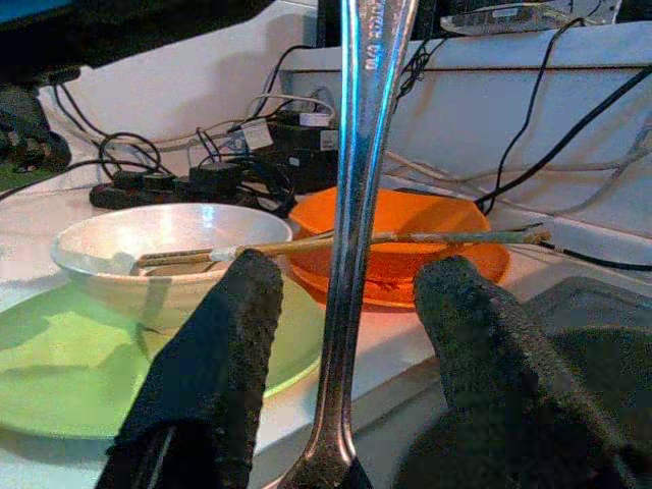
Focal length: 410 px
[request] Depth estimate for point x=408, y=455, please. Report lengths in centimetres.
[reply] Around 21cm
[request] How much further from the camera does point x=229, y=107 appear to be than point x=559, y=108 in centimetres?
[reply] Around 33cm
[request] whats closer to the camera point x=635, y=227 or point x=164, y=379
[reply] Point x=164, y=379
[request] In this picture, how far from the camera is point x=420, y=100 in centimetres?
[reply] Around 56cm
[request] How far from the camera would you say point x=28, y=294 is in centimetres?
[reply] Around 32cm
[request] how far is point x=408, y=455 from point x=164, y=379 in real life
Report lengths in centimetres.
[reply] Around 18cm
